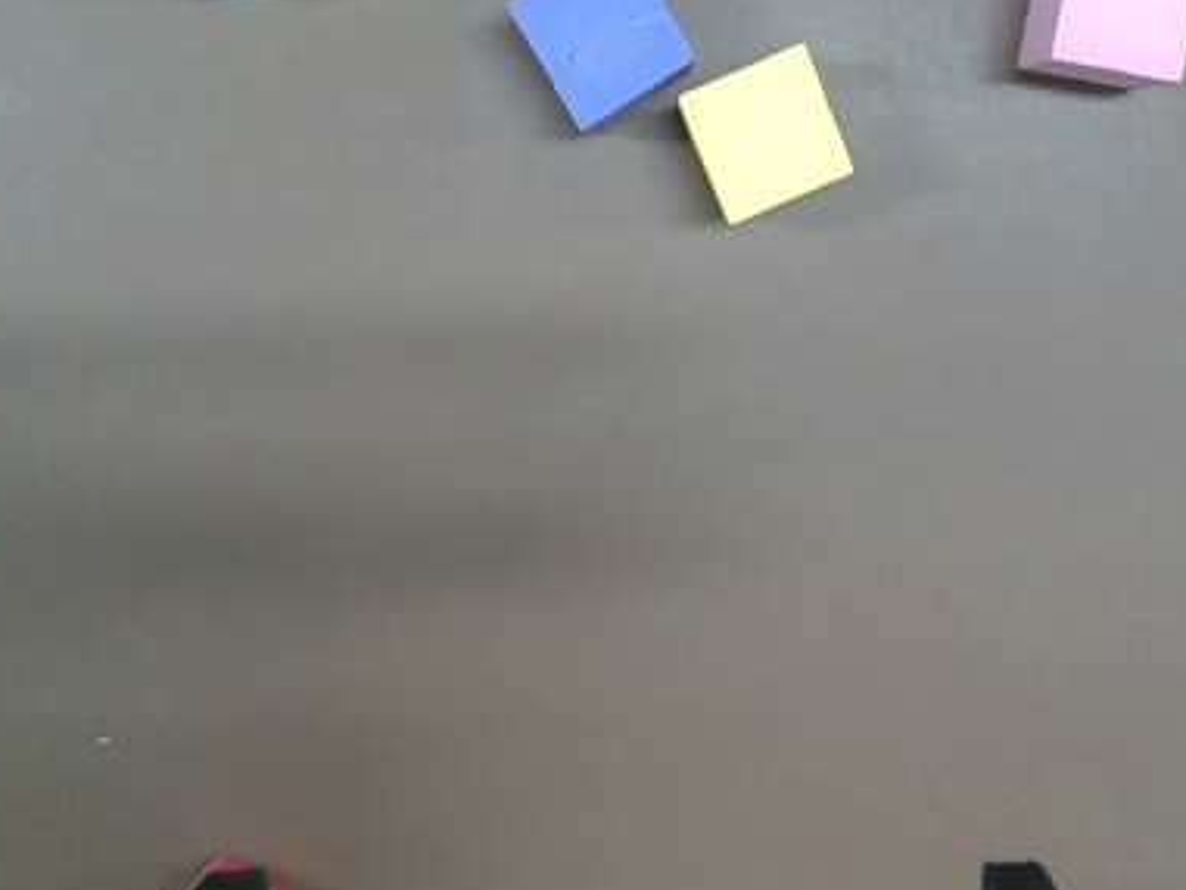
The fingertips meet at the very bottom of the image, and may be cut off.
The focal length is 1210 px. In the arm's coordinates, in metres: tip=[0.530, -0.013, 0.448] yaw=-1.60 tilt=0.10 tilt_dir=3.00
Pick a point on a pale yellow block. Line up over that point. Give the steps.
Pale yellow block: at (761, 119)
Spot straight below the gripper: (690, 372)
Offset right in the picture ≈ 0.034 m
Offset up in the picture ≈ 0.120 m
Picture right, in the arm's axes = (cos(yaw), sin(yaw)) = (cos(-1.60), sin(-1.60)) = (-0.029, -1.000)
Picture up, in the arm's axes = (-sin(yaw), cos(yaw)) = (1.000, -0.029)
Move = offset right · picture right + offset up · picture up = 0.034 · (-0.029, -1.000) + 0.120 · (1.000, -0.029) = (0.119, -0.037) m
Target = tip + move = (0.530, -0.013) + (0.119, -0.037) = (0.649, -0.050) m
Distance to move = √(0.119² + (-0.037)²) = 0.125 m
Already lined up (within 0.02 m)? 0.125 ≥ 0.02, so no
